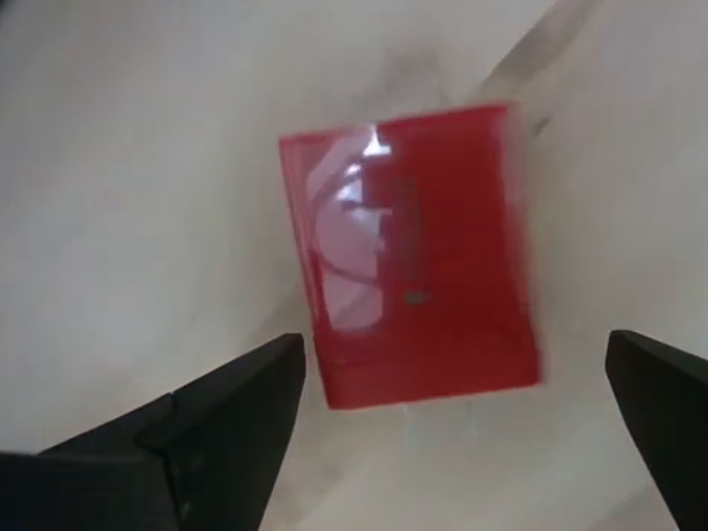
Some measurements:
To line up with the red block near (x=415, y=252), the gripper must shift left.
